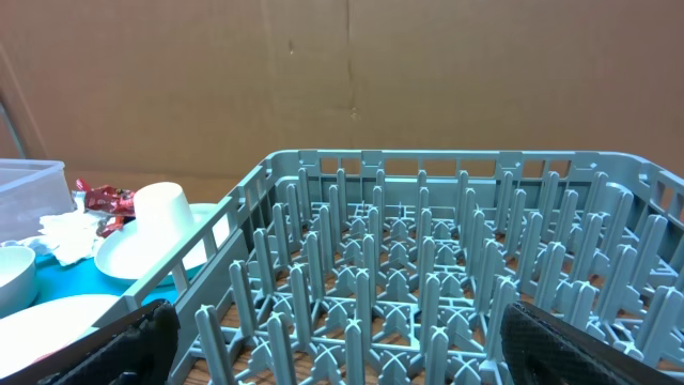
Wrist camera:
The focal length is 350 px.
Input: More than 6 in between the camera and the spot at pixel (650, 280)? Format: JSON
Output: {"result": true}
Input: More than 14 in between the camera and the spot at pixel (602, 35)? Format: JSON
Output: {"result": true}
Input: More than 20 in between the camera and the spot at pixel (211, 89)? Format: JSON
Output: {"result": true}
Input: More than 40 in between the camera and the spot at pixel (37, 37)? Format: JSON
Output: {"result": false}
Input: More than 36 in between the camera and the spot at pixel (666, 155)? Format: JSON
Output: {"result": false}
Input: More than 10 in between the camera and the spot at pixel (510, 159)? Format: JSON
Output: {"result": true}
